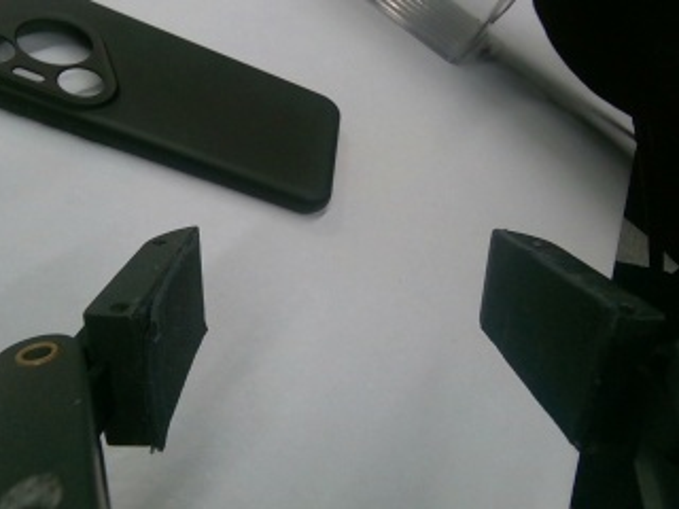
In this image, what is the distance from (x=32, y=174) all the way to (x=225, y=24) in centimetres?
14.9

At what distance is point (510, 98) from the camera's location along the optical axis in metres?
0.35

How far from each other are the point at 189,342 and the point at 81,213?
0.320 feet

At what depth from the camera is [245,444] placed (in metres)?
0.14

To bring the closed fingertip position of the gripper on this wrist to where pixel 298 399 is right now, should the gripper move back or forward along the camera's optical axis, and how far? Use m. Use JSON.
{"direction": "forward", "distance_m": 0.047}

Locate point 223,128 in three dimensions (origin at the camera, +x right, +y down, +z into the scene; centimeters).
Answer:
(-5.2, -5.6, 19.9)

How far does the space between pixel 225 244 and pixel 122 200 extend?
1.70 inches

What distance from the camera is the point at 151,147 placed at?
18.0 centimetres

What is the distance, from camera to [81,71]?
0.18 m

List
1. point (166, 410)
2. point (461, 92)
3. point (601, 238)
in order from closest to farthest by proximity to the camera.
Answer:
point (166, 410)
point (601, 238)
point (461, 92)

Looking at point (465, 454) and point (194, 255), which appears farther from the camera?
point (465, 454)

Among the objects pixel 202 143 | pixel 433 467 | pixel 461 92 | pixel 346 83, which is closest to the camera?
pixel 433 467

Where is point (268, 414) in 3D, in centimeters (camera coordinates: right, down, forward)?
(-2.4, 5.4, 15.3)

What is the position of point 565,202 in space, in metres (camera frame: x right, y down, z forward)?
(0.142, -0.033, 0.305)

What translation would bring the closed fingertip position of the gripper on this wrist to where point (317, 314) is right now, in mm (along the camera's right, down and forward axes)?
(-9, 17, 68)

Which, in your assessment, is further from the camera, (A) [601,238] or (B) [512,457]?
(A) [601,238]

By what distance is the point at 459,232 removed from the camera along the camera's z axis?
0.804 feet

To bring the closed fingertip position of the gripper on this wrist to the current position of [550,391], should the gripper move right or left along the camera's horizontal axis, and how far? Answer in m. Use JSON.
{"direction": "right", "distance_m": 0.039}

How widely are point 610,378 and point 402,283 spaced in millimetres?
134

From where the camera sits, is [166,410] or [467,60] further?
[467,60]

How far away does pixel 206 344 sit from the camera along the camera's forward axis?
0.15 meters

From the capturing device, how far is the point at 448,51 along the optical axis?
344mm

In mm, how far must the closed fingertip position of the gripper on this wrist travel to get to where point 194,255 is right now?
35

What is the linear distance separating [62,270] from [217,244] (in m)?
0.06

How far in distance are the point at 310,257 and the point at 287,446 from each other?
0.250ft

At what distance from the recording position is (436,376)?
19.1cm

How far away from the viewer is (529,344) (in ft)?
0.31
